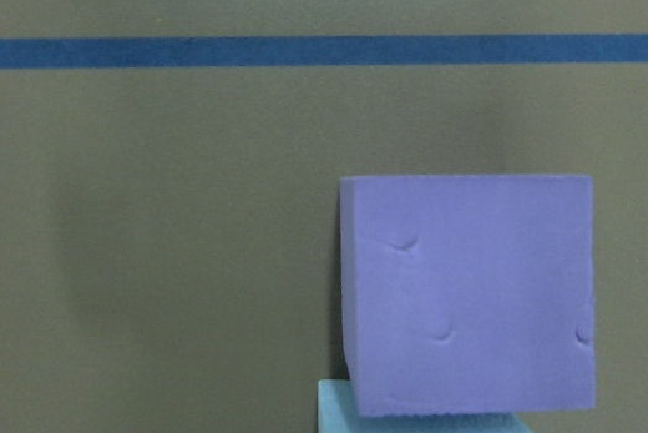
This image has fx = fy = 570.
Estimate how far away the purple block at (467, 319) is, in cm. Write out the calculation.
Real span: about 6.0 cm
Opposite edges: (466, 176), (468, 412)
Apparent span = sqrt((468 - 466)^2 + (412 - 176)^2) = 236 px
Distance = focal length * real span / apparent span = 570 * 6.0 / 236 = 14.5 cm
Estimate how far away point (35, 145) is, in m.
0.196
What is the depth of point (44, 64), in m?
0.196
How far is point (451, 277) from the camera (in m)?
0.145
